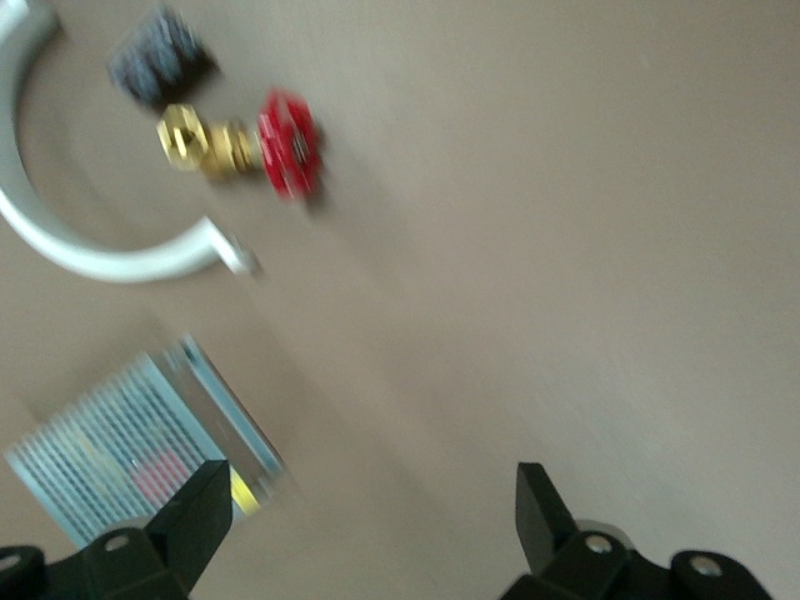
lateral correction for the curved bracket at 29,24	Left.
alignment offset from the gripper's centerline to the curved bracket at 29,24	Left 0.196 m / up 0.207 m.
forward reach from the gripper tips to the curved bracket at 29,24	0.120 m.
